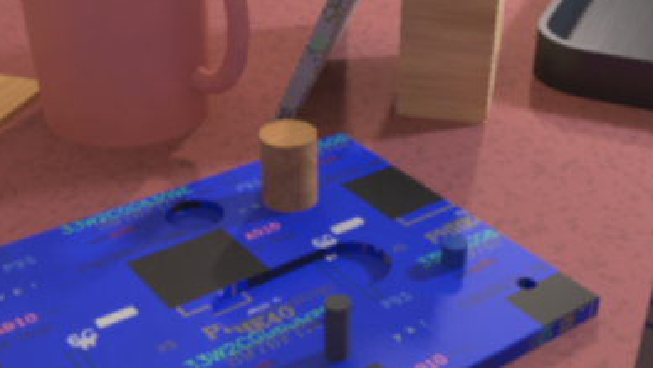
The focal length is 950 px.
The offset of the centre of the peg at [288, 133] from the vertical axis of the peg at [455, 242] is 3 inches.
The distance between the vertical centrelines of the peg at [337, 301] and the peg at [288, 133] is 4 inches.
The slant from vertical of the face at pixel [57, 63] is 1°.
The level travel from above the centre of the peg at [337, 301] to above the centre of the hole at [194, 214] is 4 inches.
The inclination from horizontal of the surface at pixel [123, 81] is 89°.
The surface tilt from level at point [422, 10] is 90°.
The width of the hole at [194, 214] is 1 inch.
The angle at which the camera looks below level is 30°.
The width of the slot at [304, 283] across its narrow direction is 1 inch.
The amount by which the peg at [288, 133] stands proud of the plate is 1 inch.
